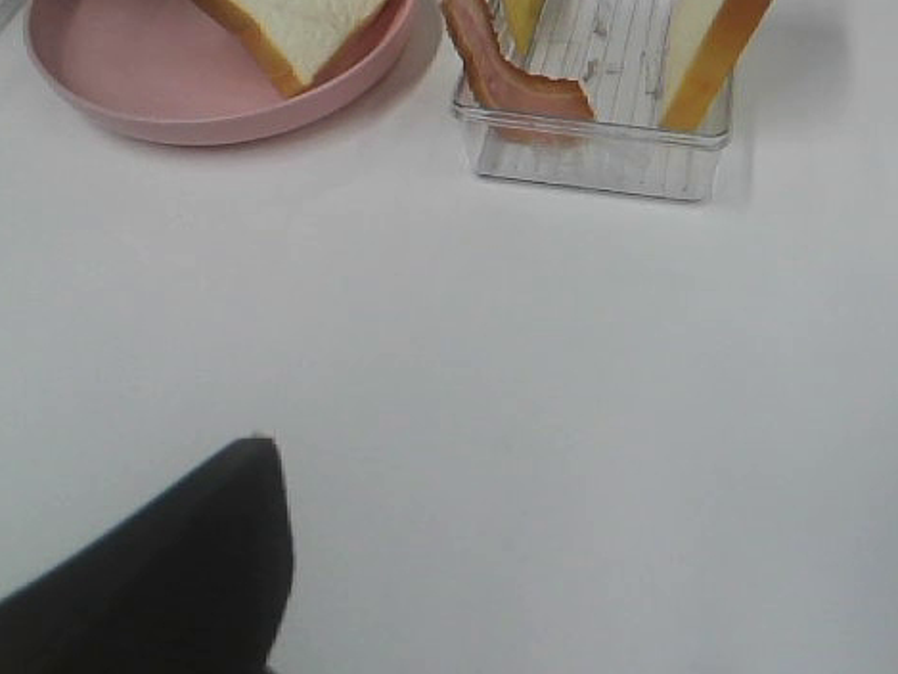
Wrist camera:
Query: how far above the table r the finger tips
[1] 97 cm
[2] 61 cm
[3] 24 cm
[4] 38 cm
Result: 3
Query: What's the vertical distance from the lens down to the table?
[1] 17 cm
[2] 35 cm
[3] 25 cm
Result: 2
